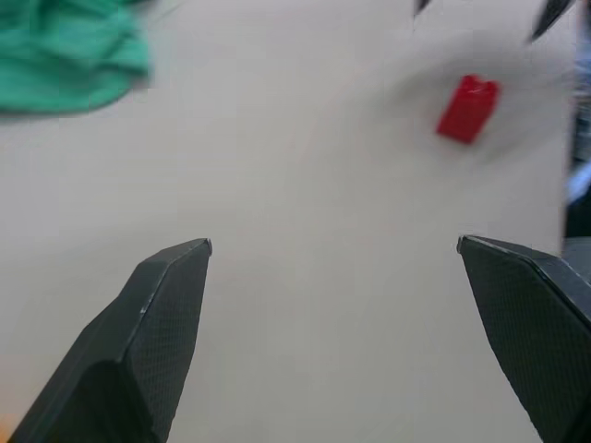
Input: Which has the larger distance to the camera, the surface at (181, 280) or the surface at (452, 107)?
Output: the surface at (452, 107)
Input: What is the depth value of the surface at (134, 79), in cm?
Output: 30.8cm
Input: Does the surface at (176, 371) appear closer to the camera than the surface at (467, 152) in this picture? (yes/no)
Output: yes
